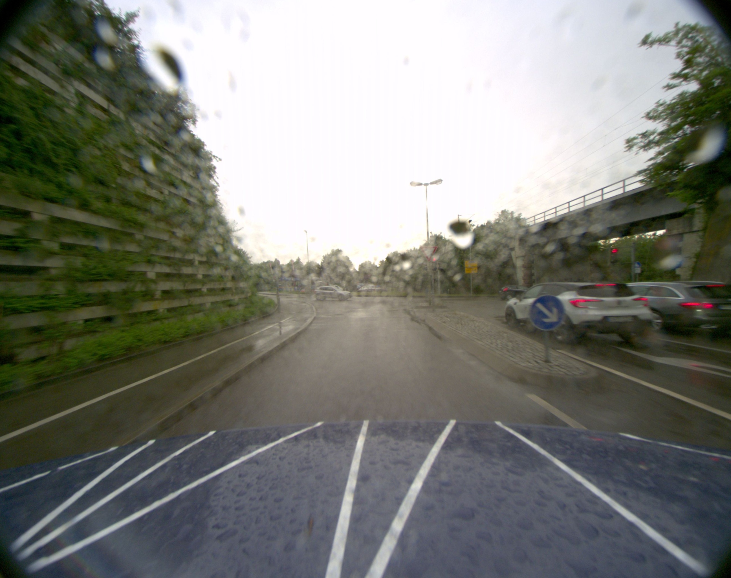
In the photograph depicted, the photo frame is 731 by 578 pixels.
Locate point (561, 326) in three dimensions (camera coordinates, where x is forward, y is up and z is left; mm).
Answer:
(4156, -567, -3154)

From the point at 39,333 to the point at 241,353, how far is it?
11.9ft

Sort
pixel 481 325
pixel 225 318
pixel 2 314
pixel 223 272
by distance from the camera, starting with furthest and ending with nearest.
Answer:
pixel 223 272 > pixel 225 318 > pixel 481 325 > pixel 2 314

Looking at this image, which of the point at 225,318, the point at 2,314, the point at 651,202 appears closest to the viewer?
the point at 2,314

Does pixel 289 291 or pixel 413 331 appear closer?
pixel 413 331

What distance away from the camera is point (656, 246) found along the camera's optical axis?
35.0 metres

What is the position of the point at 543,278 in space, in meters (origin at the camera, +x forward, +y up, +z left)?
(34.17, 1.83, -23.45)

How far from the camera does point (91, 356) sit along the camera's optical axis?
16.7ft

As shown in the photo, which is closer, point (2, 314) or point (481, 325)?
point (2, 314)

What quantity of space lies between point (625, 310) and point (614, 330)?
505 mm

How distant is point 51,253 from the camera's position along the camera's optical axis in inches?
216

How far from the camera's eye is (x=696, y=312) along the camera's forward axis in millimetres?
6418

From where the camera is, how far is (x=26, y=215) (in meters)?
5.32

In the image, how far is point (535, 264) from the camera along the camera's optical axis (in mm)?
34243

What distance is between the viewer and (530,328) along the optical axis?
4.16 metres

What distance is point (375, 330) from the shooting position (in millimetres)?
9926

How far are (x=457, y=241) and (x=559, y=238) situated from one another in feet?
49.8

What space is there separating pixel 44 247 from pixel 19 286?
41.5 inches

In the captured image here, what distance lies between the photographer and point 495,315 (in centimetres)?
1348

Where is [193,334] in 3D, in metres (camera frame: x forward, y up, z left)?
(8.01, -1.34, 5.41)

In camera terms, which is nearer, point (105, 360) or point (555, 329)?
point (555, 329)

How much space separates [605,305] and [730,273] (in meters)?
9.21

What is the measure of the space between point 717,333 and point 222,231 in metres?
18.7
